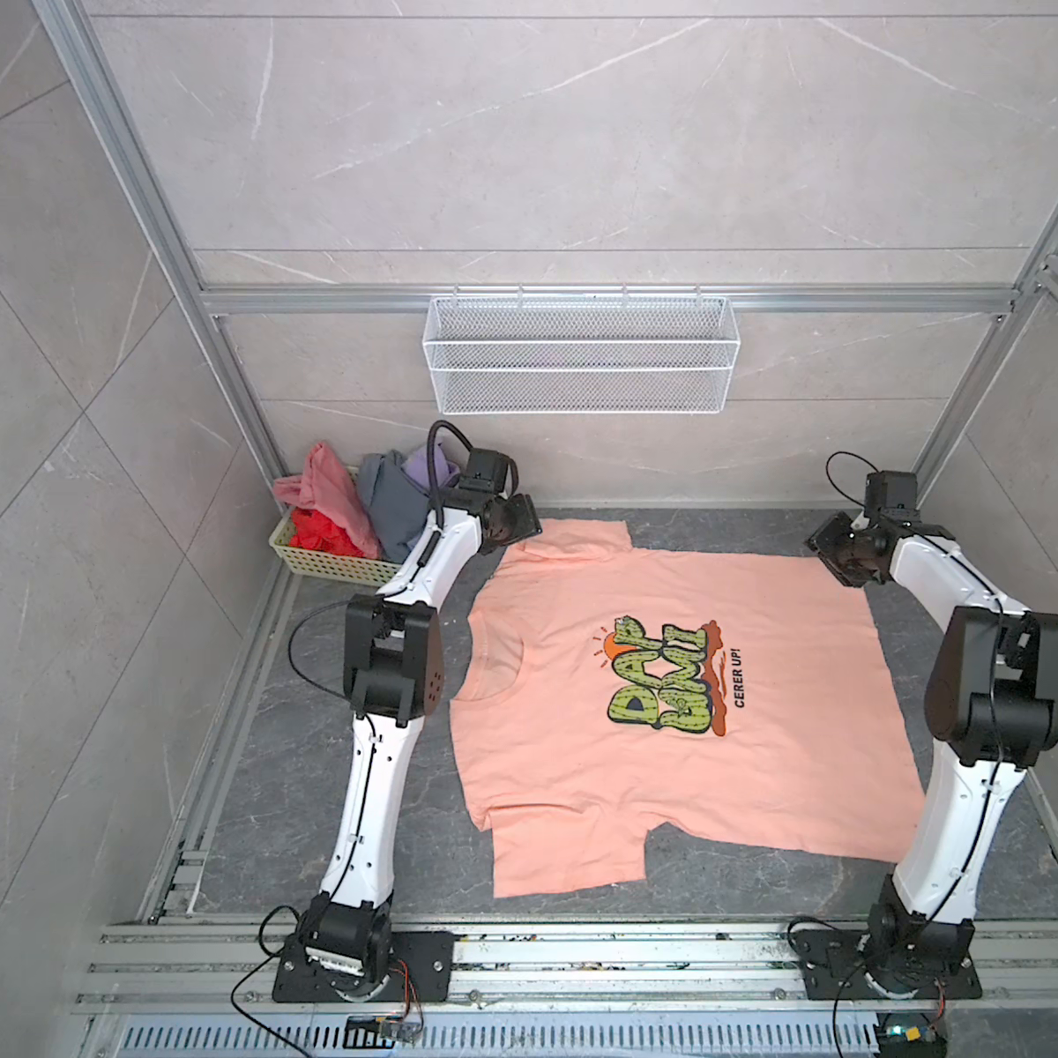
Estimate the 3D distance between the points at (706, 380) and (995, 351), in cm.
44.3
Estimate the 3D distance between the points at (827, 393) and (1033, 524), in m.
0.365
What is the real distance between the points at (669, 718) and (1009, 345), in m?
0.766
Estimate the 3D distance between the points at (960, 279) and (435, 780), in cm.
103.9
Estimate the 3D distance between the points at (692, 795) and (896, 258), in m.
0.802
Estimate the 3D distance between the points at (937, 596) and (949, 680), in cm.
11.3
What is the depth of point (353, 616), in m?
0.662
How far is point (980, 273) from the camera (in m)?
0.924
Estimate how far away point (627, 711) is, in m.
0.962
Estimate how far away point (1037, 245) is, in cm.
88.7
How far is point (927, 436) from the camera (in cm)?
114.8
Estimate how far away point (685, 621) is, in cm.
106.3
